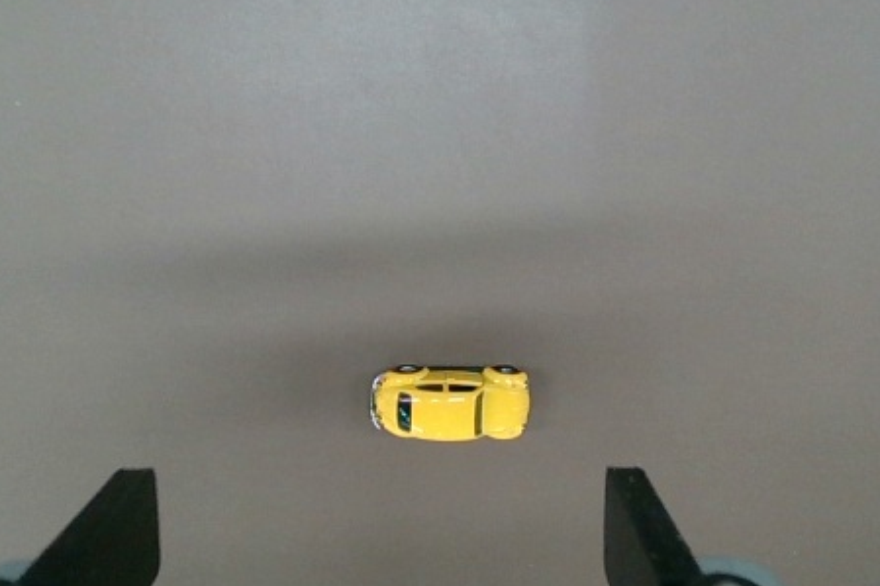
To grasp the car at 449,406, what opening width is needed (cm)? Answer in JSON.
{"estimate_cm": 4.7}
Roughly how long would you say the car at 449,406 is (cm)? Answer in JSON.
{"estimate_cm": 10.8}
